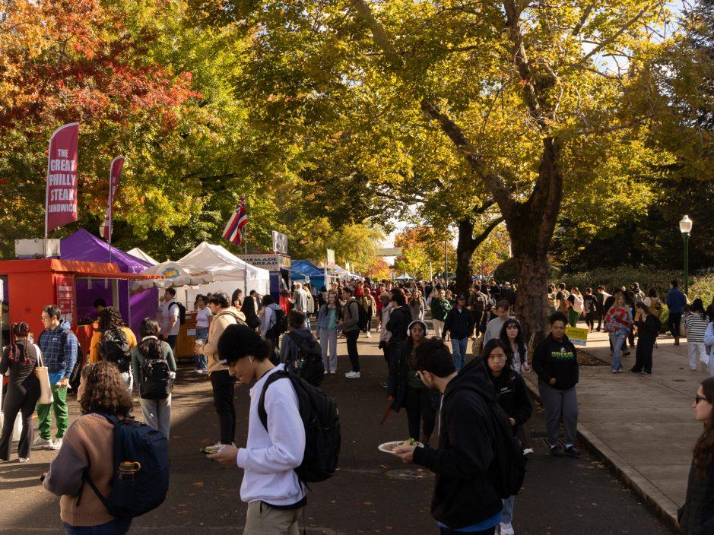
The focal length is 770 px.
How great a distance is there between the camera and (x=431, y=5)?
57.5 ft

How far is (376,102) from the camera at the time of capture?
18.3 meters

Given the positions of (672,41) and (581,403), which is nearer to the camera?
(581,403)

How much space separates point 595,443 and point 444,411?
6155mm

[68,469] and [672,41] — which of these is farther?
[672,41]

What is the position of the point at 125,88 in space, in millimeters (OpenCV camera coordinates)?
(-6389, -4932, 21132)

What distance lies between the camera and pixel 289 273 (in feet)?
117

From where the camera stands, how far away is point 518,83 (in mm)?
16034

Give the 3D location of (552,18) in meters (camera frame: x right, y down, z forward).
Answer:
(4.08, -5.20, 16.18)

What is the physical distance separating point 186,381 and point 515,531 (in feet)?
34.5

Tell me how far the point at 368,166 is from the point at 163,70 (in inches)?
276

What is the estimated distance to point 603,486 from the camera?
7867 millimetres

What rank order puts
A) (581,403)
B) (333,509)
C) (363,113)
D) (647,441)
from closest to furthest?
(333,509), (647,441), (581,403), (363,113)

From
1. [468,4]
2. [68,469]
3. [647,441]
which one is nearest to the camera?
[68,469]

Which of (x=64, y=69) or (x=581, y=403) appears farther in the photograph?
(x=64, y=69)

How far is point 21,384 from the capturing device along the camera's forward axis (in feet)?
28.7

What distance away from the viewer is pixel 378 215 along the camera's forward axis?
38703 mm

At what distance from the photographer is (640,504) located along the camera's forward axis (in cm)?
727

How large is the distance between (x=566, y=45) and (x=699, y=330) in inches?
259

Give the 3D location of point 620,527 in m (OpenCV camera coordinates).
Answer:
(2.25, 2.22, 6.57)

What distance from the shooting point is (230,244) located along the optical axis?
108 ft

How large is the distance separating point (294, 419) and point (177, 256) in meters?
27.5

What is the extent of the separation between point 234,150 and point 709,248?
76.8 ft
